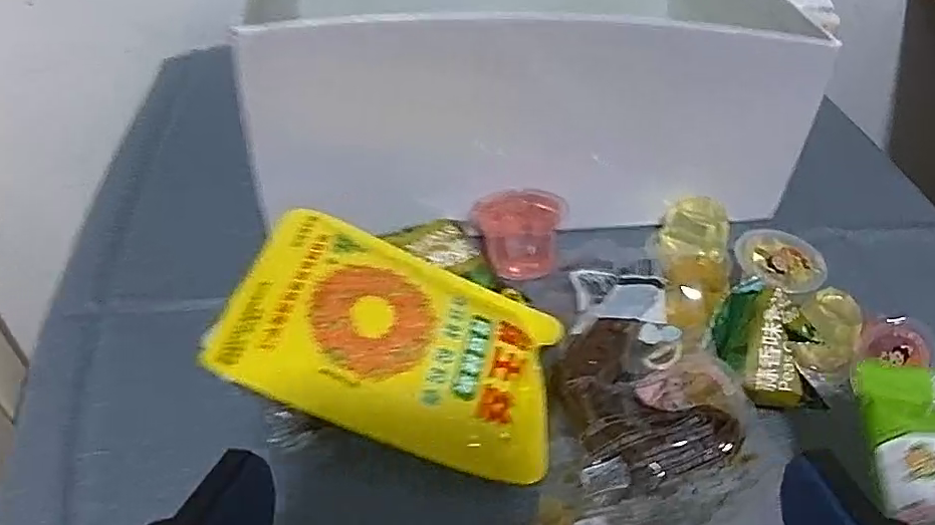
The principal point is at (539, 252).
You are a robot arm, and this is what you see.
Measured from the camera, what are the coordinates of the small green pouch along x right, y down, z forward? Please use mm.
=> [97, 33, 243]
